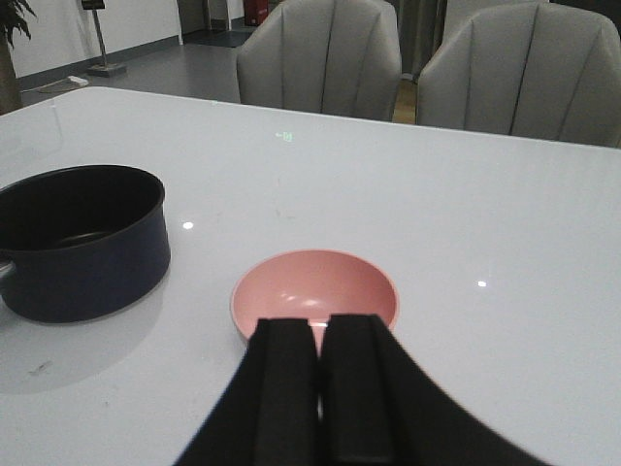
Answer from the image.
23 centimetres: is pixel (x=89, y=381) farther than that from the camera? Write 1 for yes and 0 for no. 1
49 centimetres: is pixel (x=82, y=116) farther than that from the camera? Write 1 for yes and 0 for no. 1
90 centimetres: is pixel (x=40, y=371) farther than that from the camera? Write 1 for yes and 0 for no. 0
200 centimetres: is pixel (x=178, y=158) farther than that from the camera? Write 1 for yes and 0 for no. 0
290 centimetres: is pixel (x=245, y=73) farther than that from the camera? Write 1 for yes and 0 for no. 0
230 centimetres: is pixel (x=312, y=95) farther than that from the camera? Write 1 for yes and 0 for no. 0
